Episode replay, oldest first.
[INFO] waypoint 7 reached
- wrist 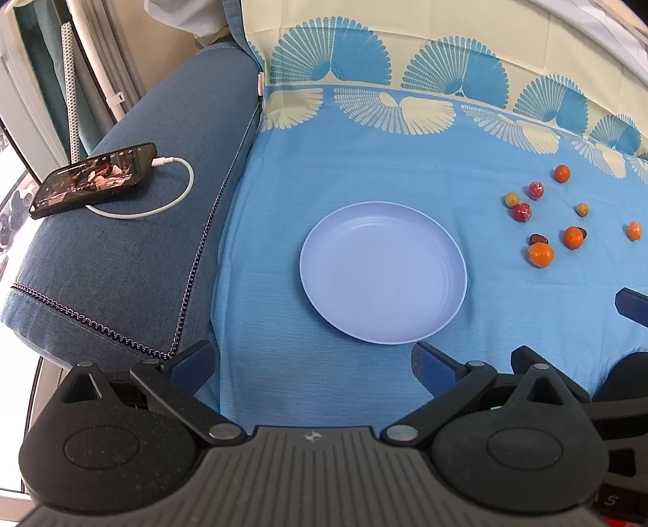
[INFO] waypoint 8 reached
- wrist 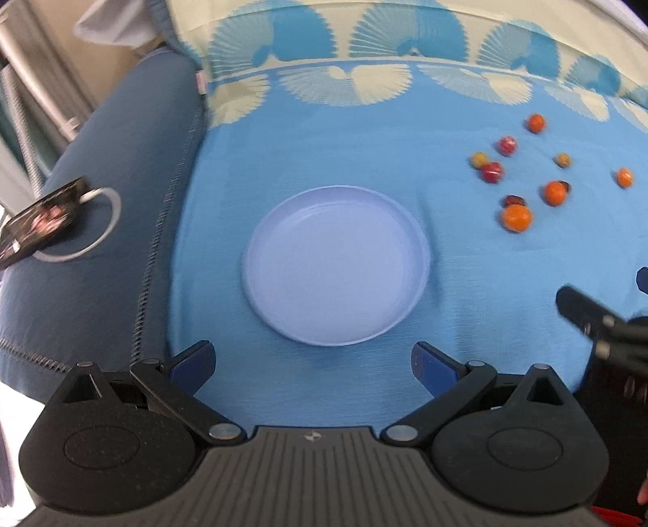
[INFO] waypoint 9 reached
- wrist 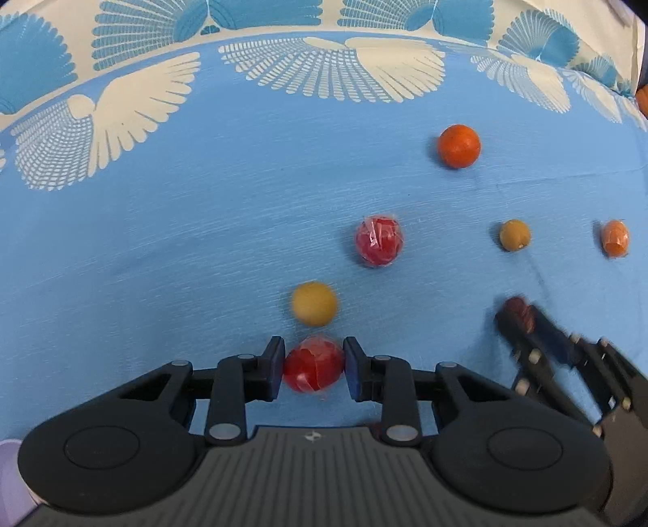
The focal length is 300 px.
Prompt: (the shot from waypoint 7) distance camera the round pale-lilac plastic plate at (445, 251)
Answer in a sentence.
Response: It's roughly 34.9 centimeters from the lens.

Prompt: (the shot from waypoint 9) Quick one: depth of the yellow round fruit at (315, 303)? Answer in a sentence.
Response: It's roughly 16.3 centimeters from the lens.

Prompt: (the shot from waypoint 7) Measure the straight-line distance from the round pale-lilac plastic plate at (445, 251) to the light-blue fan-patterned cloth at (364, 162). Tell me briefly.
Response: Approximately 21.7 centimeters.

